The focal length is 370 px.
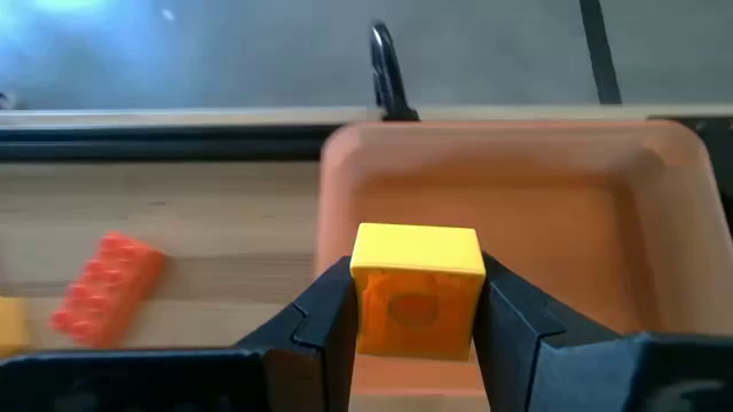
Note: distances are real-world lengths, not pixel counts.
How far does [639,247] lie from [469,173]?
0.112 metres

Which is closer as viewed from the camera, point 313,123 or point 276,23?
point 313,123

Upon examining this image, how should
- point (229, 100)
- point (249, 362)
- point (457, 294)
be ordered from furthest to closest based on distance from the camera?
point (229, 100) > point (457, 294) > point (249, 362)

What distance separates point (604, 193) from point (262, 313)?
0.235 metres

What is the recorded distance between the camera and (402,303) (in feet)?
0.281

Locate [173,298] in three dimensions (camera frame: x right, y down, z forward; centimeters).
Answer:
(-13.2, 6.0, 24.2)

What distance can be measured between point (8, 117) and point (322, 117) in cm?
25.2

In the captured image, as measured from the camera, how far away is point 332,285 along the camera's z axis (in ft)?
0.274

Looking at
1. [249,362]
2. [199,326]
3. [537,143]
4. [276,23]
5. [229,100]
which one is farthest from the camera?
[276,23]

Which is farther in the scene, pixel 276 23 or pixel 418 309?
pixel 276 23

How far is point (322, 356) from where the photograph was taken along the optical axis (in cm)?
6.1

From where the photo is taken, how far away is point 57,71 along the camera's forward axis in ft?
4.494

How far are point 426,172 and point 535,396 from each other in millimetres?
189

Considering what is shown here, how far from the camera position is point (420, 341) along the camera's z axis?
0.294ft

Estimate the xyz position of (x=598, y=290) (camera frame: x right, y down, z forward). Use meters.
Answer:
(0.138, 0.051, 0.227)

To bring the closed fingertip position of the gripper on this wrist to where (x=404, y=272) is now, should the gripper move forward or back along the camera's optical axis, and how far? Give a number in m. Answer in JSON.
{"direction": "back", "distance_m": 0.026}

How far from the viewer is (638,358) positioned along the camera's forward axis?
4.1cm

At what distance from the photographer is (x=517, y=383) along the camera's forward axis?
0.224 ft

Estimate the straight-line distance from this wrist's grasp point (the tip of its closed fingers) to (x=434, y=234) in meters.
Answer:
0.021

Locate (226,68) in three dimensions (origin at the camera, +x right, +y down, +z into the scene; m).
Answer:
(-0.553, -0.519, 1.376)

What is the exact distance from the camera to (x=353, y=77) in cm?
135.0

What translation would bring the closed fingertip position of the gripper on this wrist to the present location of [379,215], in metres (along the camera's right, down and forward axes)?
(-0.007, -0.013, 0.142)

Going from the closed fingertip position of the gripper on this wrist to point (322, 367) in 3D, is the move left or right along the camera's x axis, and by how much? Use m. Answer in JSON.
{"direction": "left", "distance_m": 0.019}

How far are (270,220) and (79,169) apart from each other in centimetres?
15.6

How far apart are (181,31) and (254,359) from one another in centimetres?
173.2

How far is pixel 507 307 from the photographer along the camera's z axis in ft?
0.239

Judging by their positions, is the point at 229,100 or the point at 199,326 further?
the point at 229,100
